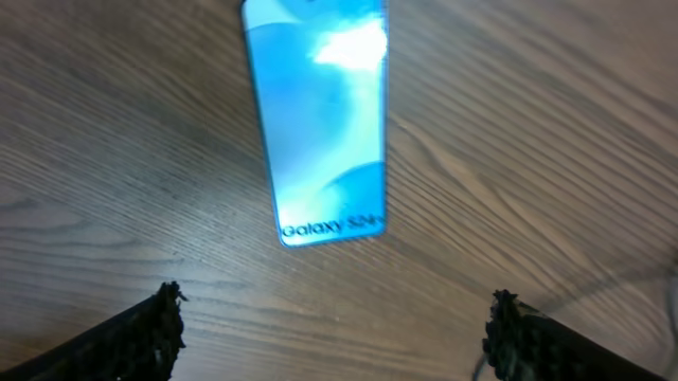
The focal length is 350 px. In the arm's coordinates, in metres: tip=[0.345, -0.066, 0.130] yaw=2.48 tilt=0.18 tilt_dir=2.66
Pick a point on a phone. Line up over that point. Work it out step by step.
Phone: at (317, 116)
Going straight down, the gripper lands at: (301, 158)
Gap right in the image ~ 0.010 m
Gap up in the image ~ 0.025 m
Image right, in the arm's axes = (cos(yaw), sin(yaw)) = (cos(2.48), sin(2.48)) = (-0.789, 0.614)
Image up, in the arm's axes = (-sin(yaw), cos(yaw)) = (-0.614, -0.789)
Move = gap right * image right + gap up * image up = 0.010 * (-0.789, 0.614) + 0.025 * (-0.614, -0.789) = (-0.023, -0.014) m
New position = tip + move = (0.345, -0.066) + (-0.023, -0.014) = (0.322, -0.080) m
Length of the move = sqrt((-0.023)**2 + (-0.014)**2) = 0.027 m
Already lined up (within 0.02 m)? 0.027 >= 0.02, so no
